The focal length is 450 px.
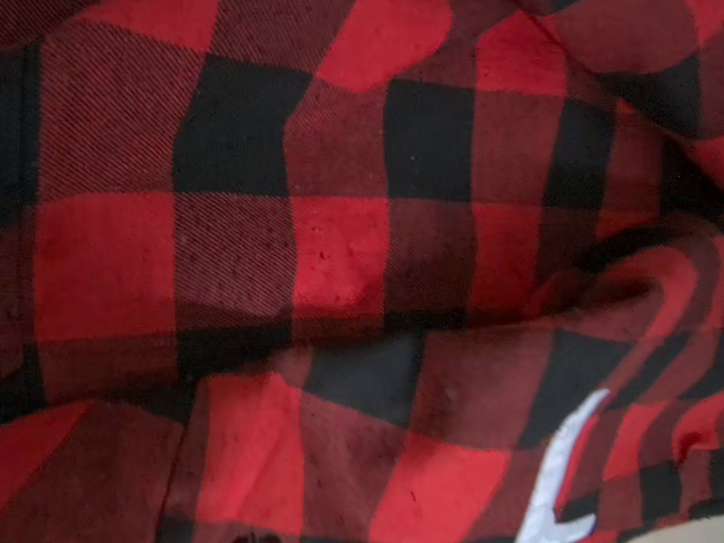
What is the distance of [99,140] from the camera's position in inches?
4.05

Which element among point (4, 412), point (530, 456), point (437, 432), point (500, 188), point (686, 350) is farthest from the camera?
point (686, 350)

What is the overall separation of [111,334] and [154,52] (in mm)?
71

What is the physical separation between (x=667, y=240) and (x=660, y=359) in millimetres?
46

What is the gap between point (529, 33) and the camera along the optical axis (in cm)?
19.5

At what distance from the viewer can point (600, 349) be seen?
0.555 feet

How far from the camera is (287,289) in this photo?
0.144 metres

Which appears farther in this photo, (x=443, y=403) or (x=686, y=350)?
(x=686, y=350)

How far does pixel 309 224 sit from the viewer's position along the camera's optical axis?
0.148 m

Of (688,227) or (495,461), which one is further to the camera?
(688,227)

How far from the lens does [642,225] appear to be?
0.809 feet

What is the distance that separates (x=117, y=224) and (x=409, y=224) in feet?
0.332

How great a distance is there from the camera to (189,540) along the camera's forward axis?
0.097 m

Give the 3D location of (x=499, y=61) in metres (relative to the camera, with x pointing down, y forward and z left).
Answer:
(-0.073, 0.190, -0.048)

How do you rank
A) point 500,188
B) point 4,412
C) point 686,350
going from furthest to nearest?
point 686,350, point 500,188, point 4,412

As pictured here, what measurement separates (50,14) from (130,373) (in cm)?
9.3

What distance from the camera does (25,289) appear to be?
0.335 feet

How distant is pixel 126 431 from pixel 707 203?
0.282 metres

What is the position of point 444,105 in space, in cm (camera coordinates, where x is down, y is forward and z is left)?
(-5.6, 18.0, -2.7)

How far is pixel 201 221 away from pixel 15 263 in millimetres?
51

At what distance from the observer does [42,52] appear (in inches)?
3.59

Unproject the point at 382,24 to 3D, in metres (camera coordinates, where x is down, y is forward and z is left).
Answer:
(-0.067, 0.141, -0.004)

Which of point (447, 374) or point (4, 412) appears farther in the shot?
point (447, 374)
